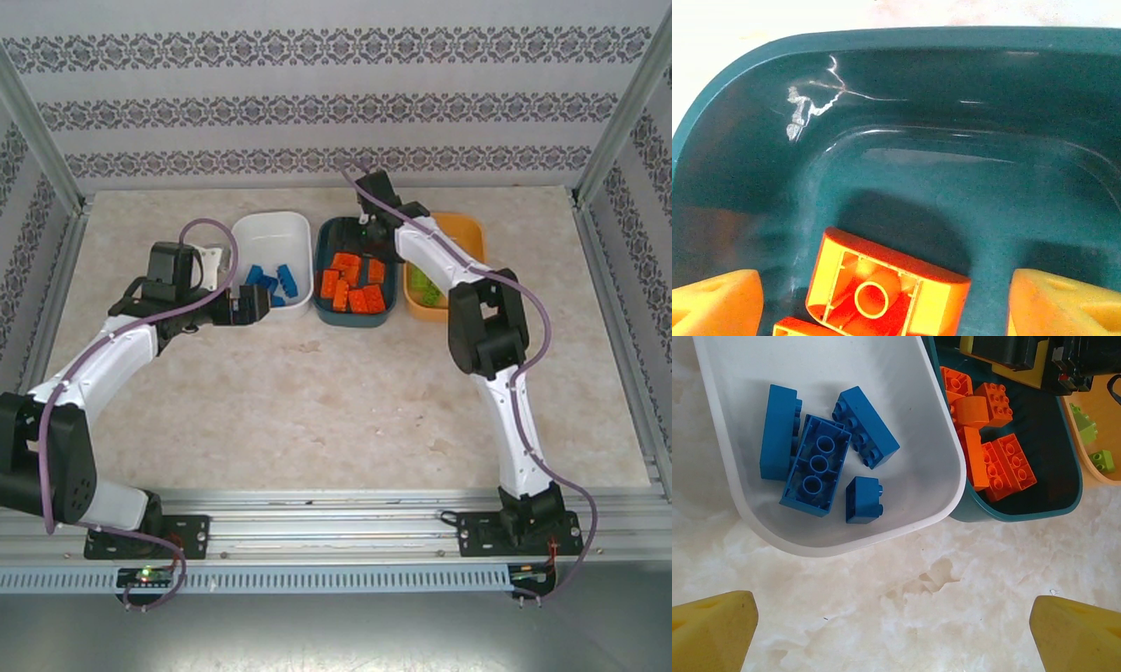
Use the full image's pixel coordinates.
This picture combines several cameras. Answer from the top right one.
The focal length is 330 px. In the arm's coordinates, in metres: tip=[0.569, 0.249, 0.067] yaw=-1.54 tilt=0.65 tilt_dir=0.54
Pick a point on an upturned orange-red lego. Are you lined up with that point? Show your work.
Upturned orange-red lego: pixel (884, 292)
Where the gripper would land, going straight down: (914, 264)
Offset right in the image ≈ -0.009 m
Offset up in the image ≈ -0.009 m
Image right, in the arm's axes = (cos(yaw), sin(yaw)) = (cos(-1.54), sin(-1.54)) = (0.031, -1.000)
Image up, in the arm's axes = (-sin(yaw), cos(yaw)) = (1.000, 0.031)
Move = offset right · image right + offset up · image up = -0.009 · (0.031, -1.000) + (-0.009) · (1.000, 0.031) = (-0.009, 0.009) m
Target = tip + move = (0.569, 0.249) + (-0.009, 0.009) = (0.560, 0.258) m
Distance to move = √((-0.009)² + 0.009²) = 0.013 m
Lined up (within 0.02 m)? 0.013 < 0.02, so yes
